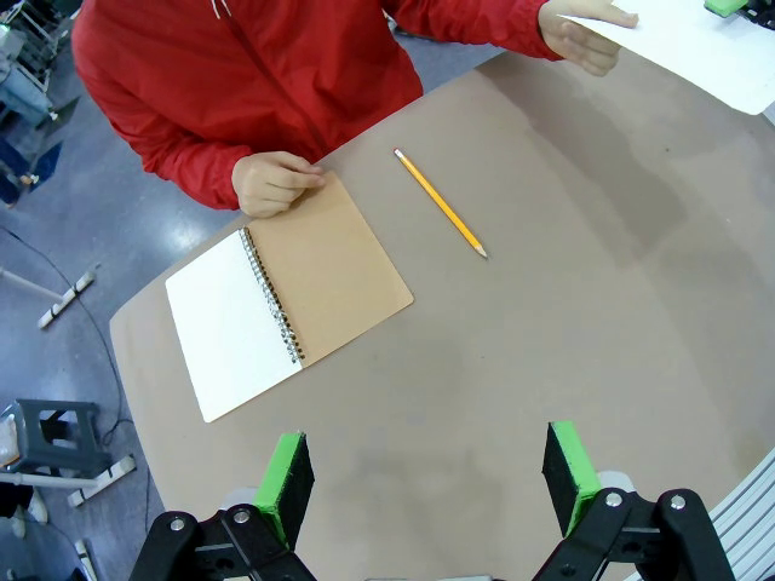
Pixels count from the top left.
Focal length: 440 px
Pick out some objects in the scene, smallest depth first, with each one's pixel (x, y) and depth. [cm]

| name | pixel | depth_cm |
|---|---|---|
| spiral notebook | [277, 295] | 50.1 |
| gray plastic stool | [38, 423] | 125.4 |

